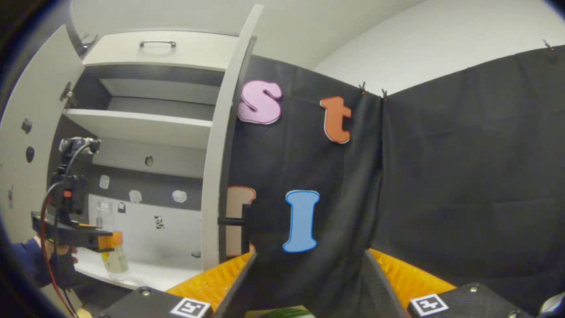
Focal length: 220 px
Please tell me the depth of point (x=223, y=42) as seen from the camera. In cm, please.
It's about 48.3 cm away.
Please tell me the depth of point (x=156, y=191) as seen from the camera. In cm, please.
It's about 63.0 cm away.
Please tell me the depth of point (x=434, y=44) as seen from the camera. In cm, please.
It's about 80.9 cm away.
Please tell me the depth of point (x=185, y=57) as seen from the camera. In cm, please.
It's about 43.8 cm away.
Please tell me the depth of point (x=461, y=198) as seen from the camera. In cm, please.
It's about 53.8 cm away.
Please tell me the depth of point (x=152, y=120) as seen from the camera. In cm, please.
It's about 41.3 cm away.
